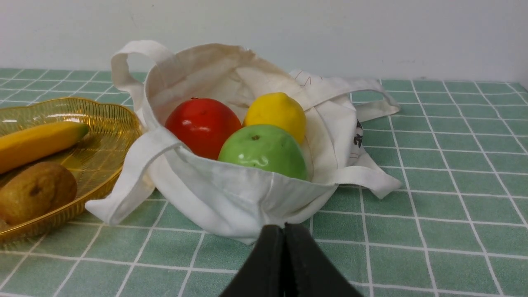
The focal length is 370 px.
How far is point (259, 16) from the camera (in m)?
0.528
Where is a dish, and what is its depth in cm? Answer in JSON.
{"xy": [94, 159], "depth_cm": 40.0}
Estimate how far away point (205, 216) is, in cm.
27.7
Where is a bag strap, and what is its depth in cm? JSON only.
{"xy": [151, 149], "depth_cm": 25.3}
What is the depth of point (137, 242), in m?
0.300
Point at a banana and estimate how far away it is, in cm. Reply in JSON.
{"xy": [41, 140], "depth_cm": 38.6}
